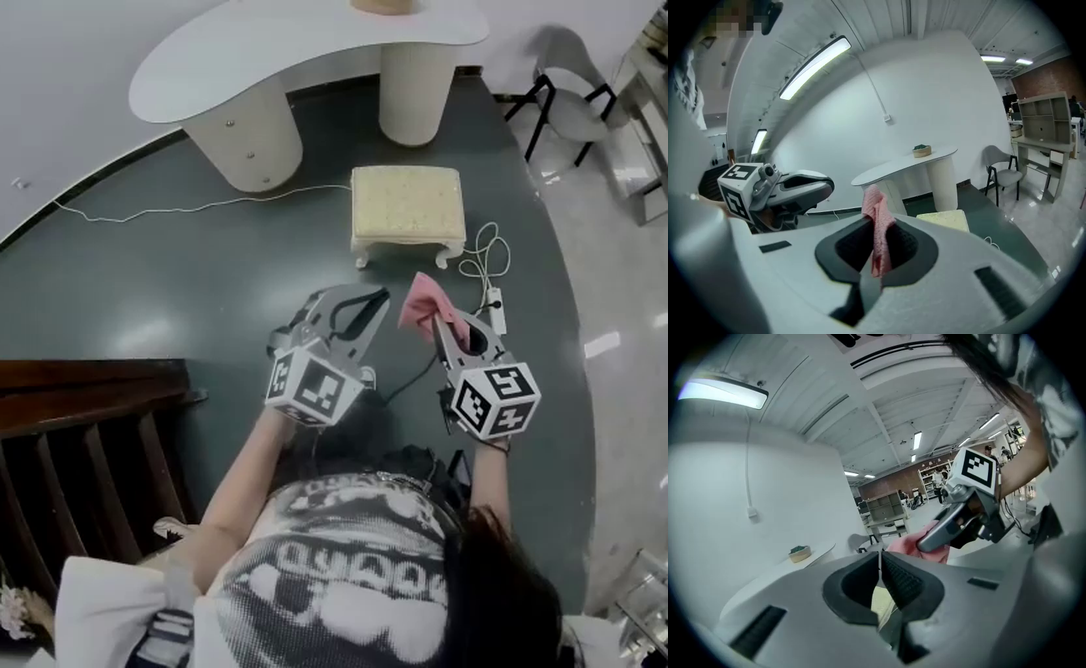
Query: Depth-wise, how much farther is point (808, 124) than point (873, 97)?
(A) 38 cm
(B) 26 cm
(C) 56 cm
(D) 17 cm
Result: A
Query: Estimate depth: point (904, 110).
(A) 123 cm
(B) 268 cm
(C) 1276 cm
(D) 585 cm
Result: A
Query: Check which of point (954, 102) and point (832, 108) is farther from the camera.
(A) point (832, 108)
(B) point (954, 102)
Result: A
Query: Could you estimate how far point (799, 102) is from the camera?
(A) 74 cm
(B) 160 cm
Result: B
Query: distance from camera to point (853, 118)?
(A) 84 cm
(B) 142 cm
Result: B
Query: How much distance lies between point (808, 124) and point (954, 102), point to point?
(A) 174 cm
(B) 253 cm
Result: B
Query: How far is point (873, 97) located from point (799, 102)?
(A) 174 cm
(B) 778 cm
(C) 368 cm
(D) 1642 cm
Result: A
Query: Work out how far point (904, 110) is from point (853, 118).
(A) 32 cm
(B) 21 cm
(C) 49 cm
(D) 77 cm
Result: D
